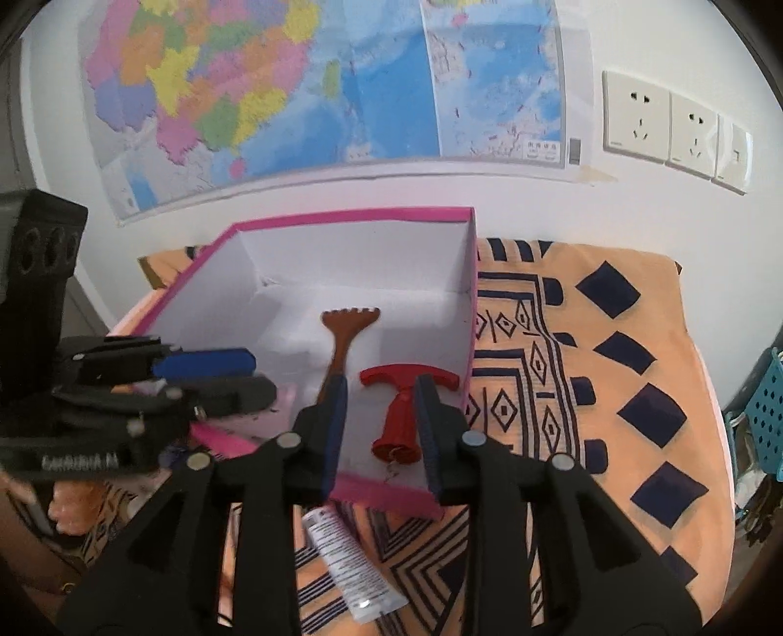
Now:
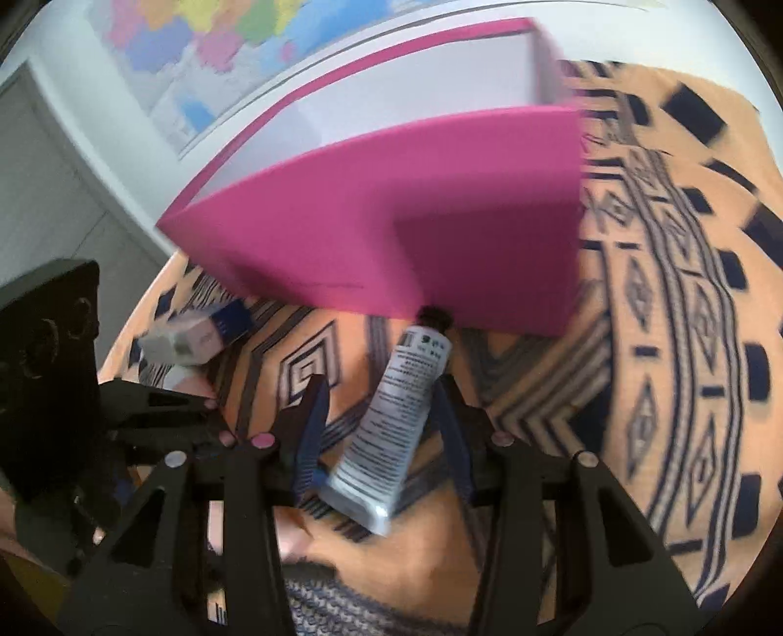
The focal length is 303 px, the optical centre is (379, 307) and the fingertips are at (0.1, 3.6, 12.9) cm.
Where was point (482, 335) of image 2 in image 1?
[384, 515]
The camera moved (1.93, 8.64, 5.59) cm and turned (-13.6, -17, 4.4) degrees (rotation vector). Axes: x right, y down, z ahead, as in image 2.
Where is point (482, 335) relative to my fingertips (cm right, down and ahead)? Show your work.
Same point in image 1: (384, 515)
Lens distortion: too large to triangulate
Depth by eye ≈ 14.0 cm
Right of the camera ≈ 5.0 cm
Down from the camera ≈ 1.3 cm
Offset = (right, down, depth) − fingertips = (5.0, 1.3, 14.0) − (0.1, 3.6, 12.9) = (4.9, -2.3, 1.1) cm
Between the fingers? no
